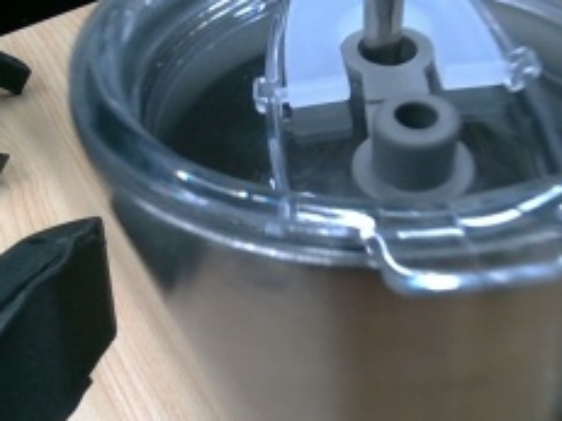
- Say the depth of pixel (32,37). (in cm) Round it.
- 43 centimeters
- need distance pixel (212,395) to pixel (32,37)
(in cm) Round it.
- 35 centimeters
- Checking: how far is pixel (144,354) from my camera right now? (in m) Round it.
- 0.23 meters
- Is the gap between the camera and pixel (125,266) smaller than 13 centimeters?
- no
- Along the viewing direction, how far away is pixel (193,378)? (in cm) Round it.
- 22 centimeters
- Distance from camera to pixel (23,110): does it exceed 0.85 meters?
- no
